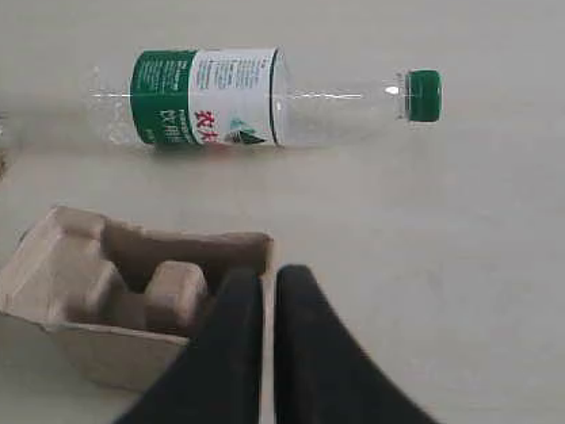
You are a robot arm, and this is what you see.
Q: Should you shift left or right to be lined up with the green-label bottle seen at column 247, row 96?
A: left
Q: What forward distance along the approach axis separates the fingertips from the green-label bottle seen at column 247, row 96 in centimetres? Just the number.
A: 29.0
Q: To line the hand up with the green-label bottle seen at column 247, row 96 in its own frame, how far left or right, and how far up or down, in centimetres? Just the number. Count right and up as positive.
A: (-1.1, -4.8)
